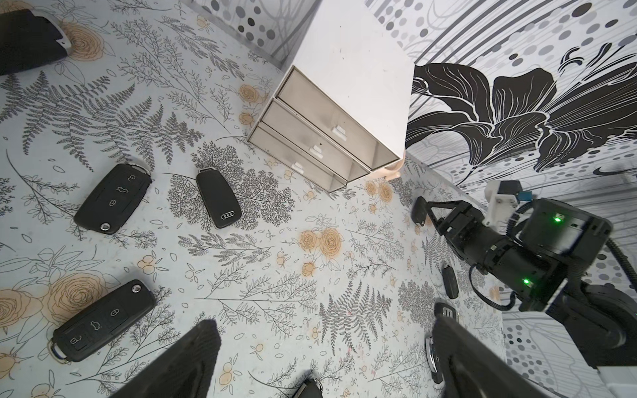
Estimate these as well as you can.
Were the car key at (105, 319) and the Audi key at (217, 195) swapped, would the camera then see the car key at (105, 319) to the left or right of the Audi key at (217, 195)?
right
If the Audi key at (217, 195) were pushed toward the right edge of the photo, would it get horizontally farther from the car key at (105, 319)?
yes
